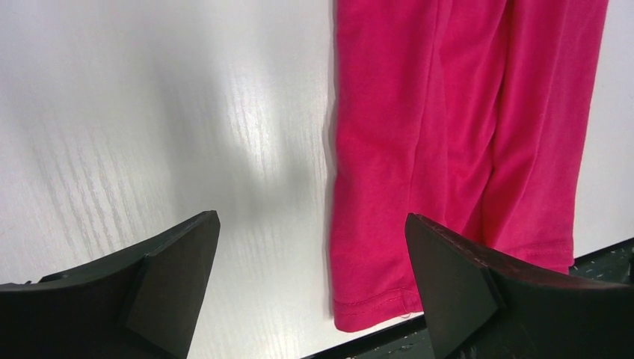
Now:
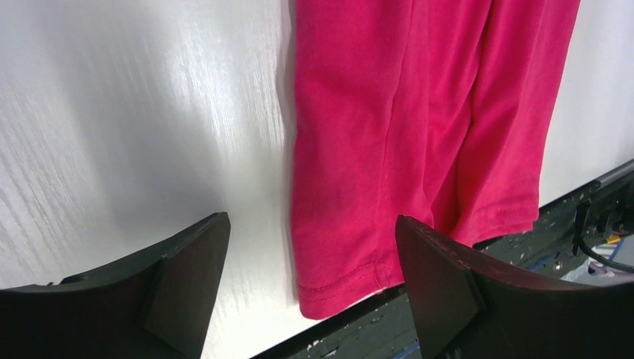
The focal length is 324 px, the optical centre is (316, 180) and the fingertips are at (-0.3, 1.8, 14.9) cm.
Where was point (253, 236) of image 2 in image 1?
[298, 259]
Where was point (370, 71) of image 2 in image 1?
[395, 128]
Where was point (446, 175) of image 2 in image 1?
[470, 215]
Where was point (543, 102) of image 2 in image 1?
[569, 153]
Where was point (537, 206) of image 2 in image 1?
[571, 252]
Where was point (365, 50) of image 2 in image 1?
[391, 112]
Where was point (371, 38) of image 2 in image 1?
[395, 103]
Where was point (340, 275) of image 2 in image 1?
[369, 295]
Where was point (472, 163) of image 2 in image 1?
[495, 206]
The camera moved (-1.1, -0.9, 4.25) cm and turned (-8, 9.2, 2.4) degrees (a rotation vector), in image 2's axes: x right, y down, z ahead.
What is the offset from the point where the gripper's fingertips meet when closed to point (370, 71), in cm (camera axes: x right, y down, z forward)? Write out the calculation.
Match in image 1: (395, 128)
Lens distortion: small
With the camera's turn undone = (395, 128) rotated by (8, -9.2, -2.4) degrees = (340, 80)
Shift in x = 340 - 370 = -30 px
Pixels from centre = 340 - 316 = 24 px
Depth = (focal length * move right - pixels from centre * move ahead) / shift = (324 * (-1.1) - 24 * 4.25) / (-30) = (-356.4 - 102) / (-30) = -458.4 / (-30) = 15.3 cm
Right of the camera = (x - centre x) * depth / focal length = (370 - 316) * 15.3 / 324 = 2.6 cm
Down from the camera = (y - centre y) * depth / focal length = (71 - 180) * 15.3 / 324 = -5.1 cm
From the fingertips = (right, down, depth) - fingertips = (2.6, -5.1, 15.3) - (-0.3, 1.8, 14.9) = (2.9, -6.9, 0.4) cm
Between the fingers? no
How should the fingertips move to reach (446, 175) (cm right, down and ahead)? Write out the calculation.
Match in image 1: (470, 215)
Lens distortion: small
With the camera's turn undone = (470, 215) rotated by (8, -9.2, -2.4) degrees = (410, 164)
Shift in x = 410 - 446 = -36 px
Pixels from centre = 410 - 316 = 94 px
Depth = (focal length * move right - pixels from centre * move ahead) / shift = (324 * (-1.1) - 94 * 4.25) / (-36) = (-356.4 - 399.5) / (-36) = -755.9 / (-36) = 21.0 cm
Right of the camera = (x - centre x) * depth / focal length = (446 - 316) * 21.0 / 324 = 8.4 cm
Down from the camera = (y - centre y) * depth / focal length = (175 - 180) * 21.0 / 324 = -0.3 cm
From the fingertips = (right, down, depth) - fingertips = (8.4, -0.3, 21.0) - (-0.3, 1.8, 14.9) = (8.7, -2.1, 6.1) cm
Between the fingers? no
